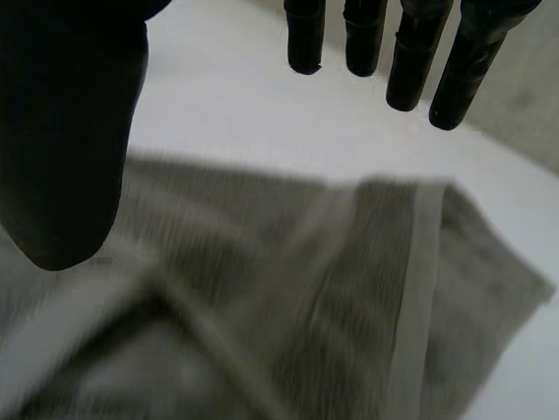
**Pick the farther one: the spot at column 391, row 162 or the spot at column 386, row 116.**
spot at column 386, row 116

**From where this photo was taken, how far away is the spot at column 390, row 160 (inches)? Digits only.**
19.0

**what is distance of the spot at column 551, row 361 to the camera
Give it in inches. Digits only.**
12.8

